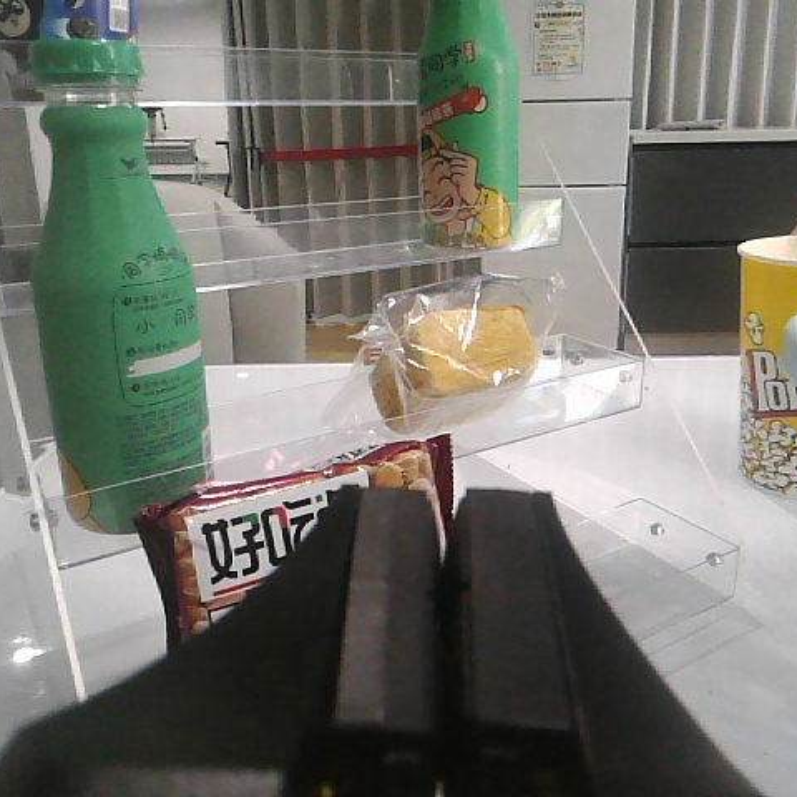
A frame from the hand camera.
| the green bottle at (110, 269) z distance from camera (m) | 0.33 |
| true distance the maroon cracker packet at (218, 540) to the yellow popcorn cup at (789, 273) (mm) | 416 |
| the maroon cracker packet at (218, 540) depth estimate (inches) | 13 |
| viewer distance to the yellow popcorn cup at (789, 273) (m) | 0.55 |
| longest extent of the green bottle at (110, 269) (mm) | 187 |
